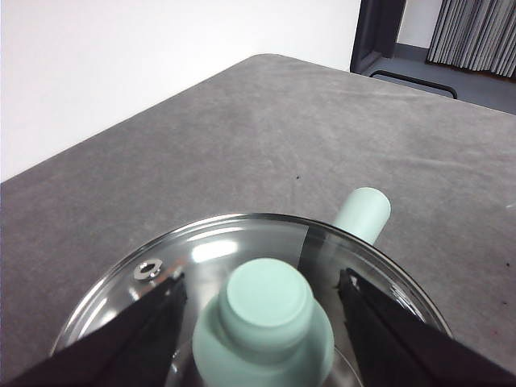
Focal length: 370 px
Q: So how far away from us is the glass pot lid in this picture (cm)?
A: 19
